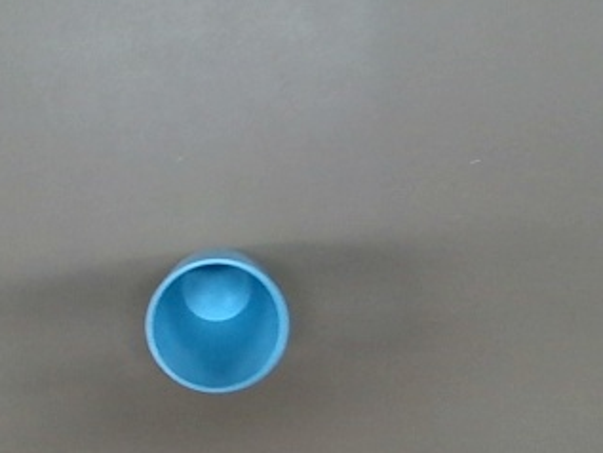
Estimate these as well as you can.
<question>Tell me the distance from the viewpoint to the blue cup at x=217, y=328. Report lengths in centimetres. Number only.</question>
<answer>50.6</answer>
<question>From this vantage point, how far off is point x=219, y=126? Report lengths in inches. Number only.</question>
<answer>19.8</answer>
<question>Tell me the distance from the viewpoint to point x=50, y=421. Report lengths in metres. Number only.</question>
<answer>0.522</answer>
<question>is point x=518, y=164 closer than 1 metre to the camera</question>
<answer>yes</answer>
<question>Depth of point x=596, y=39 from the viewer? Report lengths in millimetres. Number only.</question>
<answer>526</answer>
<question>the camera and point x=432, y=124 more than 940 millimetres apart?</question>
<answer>no</answer>
